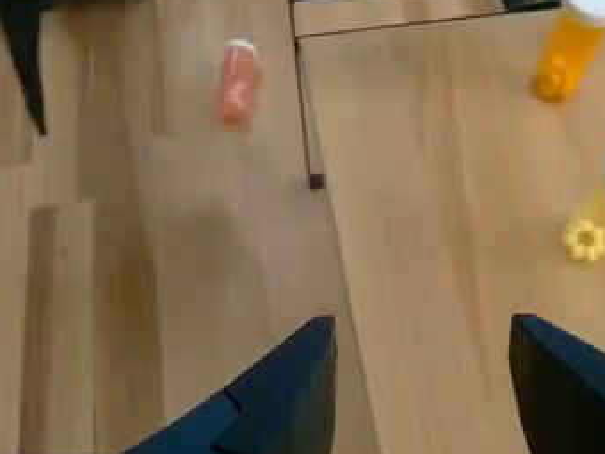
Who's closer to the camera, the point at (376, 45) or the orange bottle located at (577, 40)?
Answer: The closer one is the orange bottle located at (577, 40).
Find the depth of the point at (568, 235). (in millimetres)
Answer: Maybe 247 mm.
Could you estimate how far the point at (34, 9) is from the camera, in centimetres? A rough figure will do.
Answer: Maybe 31 cm.
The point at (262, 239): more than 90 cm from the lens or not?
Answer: Nope.
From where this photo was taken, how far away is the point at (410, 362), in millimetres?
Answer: Around 233 mm.
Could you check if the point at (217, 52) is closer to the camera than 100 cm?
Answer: Yep.
